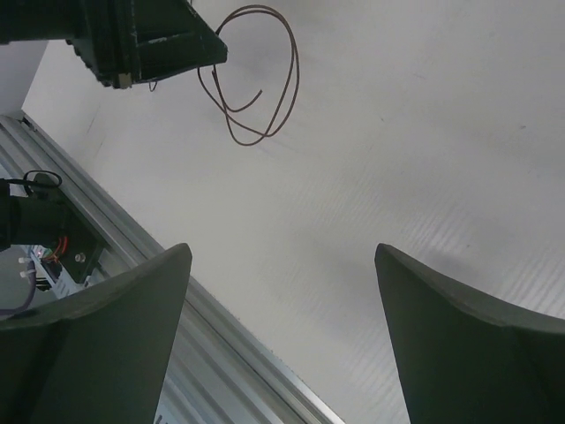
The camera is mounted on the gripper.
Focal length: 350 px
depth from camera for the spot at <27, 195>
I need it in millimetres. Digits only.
514
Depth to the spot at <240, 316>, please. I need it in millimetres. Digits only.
330
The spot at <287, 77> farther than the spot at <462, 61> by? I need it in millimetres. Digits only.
74
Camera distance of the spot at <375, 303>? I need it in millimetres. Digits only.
271
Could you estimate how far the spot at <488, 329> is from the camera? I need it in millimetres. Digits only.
68
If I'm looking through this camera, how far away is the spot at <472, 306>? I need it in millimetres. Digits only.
81
